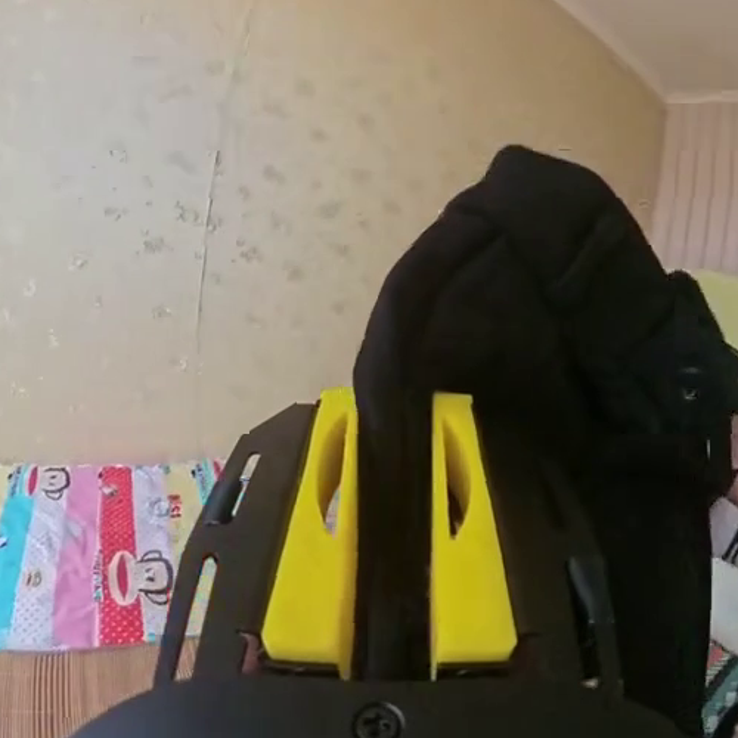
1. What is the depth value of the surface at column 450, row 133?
1.52 m
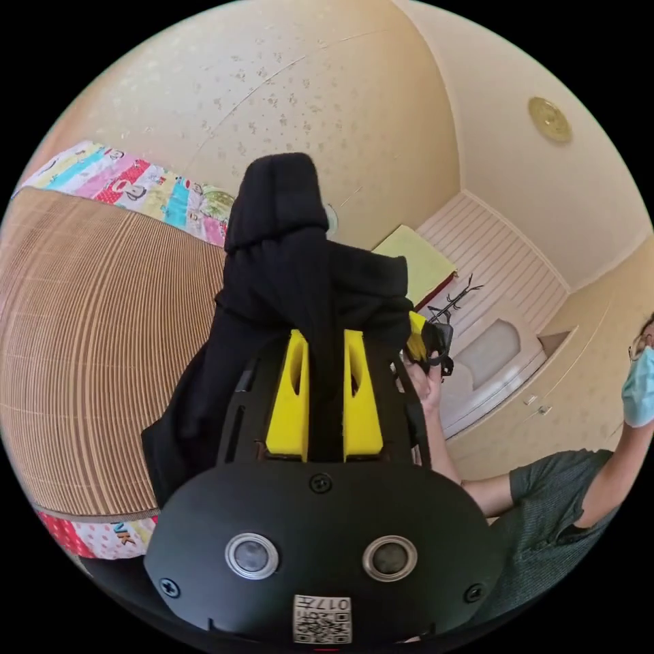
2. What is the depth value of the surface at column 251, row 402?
0.07 m
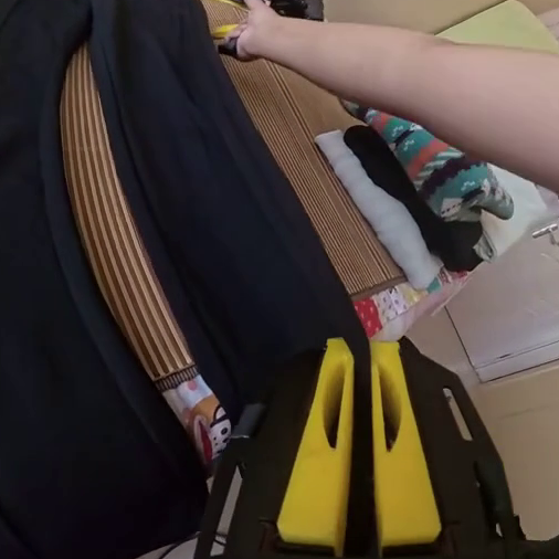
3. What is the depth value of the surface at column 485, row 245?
0.65 m
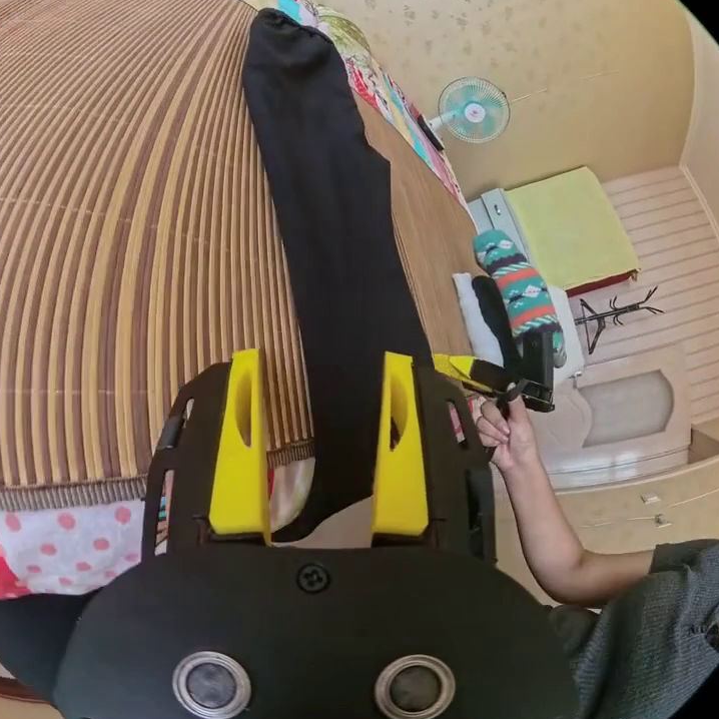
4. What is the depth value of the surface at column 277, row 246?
0.22 m
